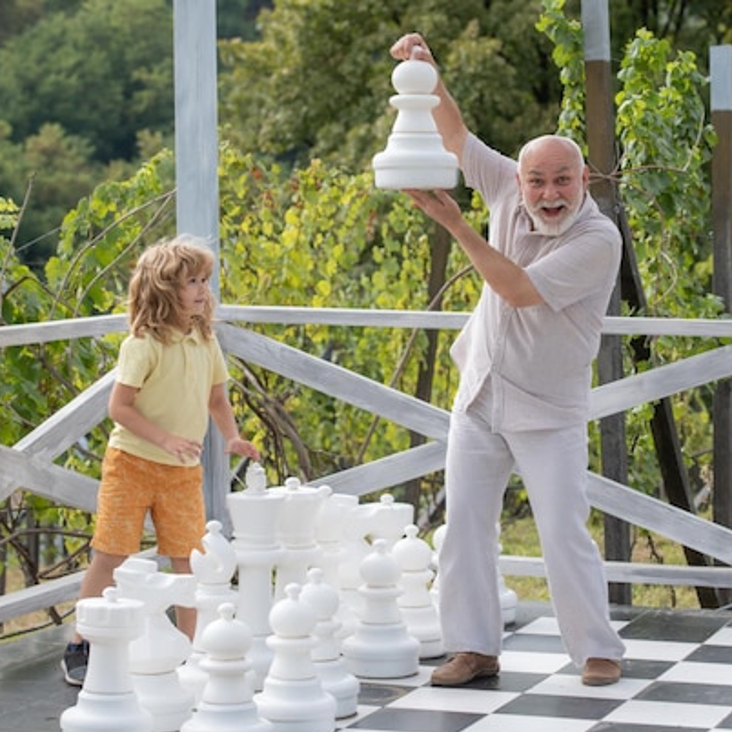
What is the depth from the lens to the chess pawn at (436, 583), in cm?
815.7
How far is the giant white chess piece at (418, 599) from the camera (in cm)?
809.5
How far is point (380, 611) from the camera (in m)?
7.678
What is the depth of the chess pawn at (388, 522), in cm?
805.0
